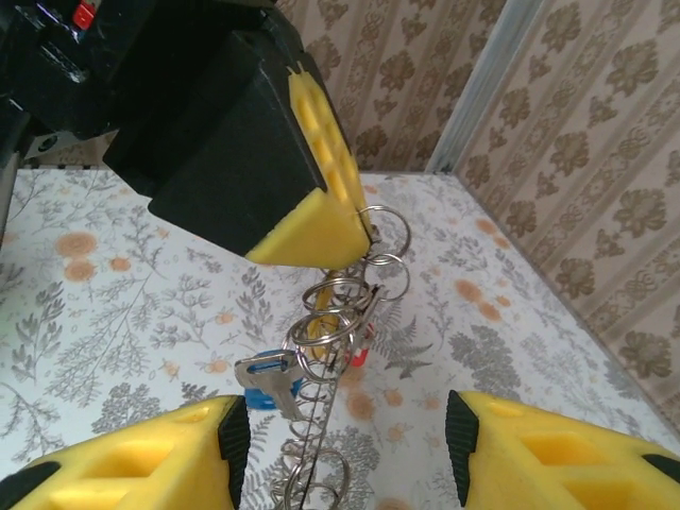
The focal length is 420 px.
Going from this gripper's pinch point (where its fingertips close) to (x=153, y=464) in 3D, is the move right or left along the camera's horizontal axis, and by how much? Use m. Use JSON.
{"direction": "left", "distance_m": 0.034}

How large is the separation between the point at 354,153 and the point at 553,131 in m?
0.35

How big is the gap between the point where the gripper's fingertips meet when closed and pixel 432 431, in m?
0.37

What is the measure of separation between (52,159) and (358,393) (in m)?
0.55

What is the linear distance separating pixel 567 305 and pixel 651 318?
0.12m

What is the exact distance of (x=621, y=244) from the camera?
23.10 inches

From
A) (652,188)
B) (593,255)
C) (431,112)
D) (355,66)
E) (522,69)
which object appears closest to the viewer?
(652,188)

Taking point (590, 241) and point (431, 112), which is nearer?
point (590, 241)

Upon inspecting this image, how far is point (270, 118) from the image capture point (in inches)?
4.33

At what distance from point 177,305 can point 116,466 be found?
399mm

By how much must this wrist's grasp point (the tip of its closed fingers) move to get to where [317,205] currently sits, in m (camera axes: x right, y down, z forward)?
(-0.009, -0.050, 0.026)

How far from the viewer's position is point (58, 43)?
88 millimetres

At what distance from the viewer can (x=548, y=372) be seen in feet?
1.71

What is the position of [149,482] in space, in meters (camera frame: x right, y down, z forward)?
(-0.028, 0.033, 0.059)

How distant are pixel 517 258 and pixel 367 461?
0.44 m

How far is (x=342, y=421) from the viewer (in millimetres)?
401

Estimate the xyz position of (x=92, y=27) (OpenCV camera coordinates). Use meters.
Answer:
(-0.052, -0.047, 0.085)

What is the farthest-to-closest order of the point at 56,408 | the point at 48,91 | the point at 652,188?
the point at 652,188 → the point at 56,408 → the point at 48,91

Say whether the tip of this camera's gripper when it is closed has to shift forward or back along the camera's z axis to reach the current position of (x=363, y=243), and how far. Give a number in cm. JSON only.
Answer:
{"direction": "forward", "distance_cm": 4.9}

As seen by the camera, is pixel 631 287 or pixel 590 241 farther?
pixel 590 241

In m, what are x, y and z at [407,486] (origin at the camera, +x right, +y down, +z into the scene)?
(0.058, 0.210, 0.374)

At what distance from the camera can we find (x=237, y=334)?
1.433 ft

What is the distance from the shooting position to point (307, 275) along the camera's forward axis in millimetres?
525

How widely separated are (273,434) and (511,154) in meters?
0.63

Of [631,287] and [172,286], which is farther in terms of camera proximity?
[631,287]

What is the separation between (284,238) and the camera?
4.95 inches

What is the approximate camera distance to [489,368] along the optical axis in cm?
49.9
